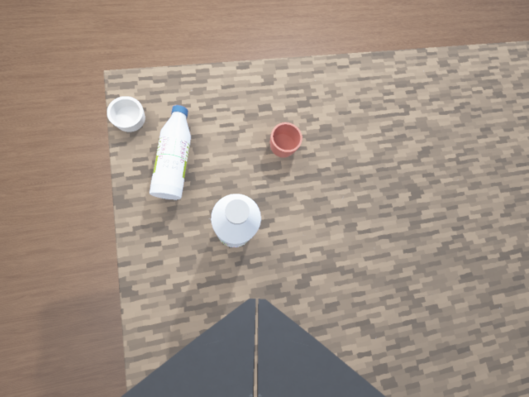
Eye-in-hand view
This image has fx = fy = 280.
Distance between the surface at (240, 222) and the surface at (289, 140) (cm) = 30.0
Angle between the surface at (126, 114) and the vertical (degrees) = 90
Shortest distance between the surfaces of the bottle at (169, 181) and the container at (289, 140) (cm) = 15.4
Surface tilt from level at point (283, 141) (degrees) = 0
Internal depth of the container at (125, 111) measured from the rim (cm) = 2.2
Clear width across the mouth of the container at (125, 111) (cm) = 5.4
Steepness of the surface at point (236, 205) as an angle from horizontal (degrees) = 0
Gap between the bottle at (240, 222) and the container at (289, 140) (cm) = 13.3
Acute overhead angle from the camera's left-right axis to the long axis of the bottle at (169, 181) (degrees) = 85
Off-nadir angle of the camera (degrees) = 14
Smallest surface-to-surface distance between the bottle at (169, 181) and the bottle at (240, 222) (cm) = 7.7
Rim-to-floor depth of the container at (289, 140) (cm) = 3.8
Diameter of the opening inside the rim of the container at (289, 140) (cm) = 5.4
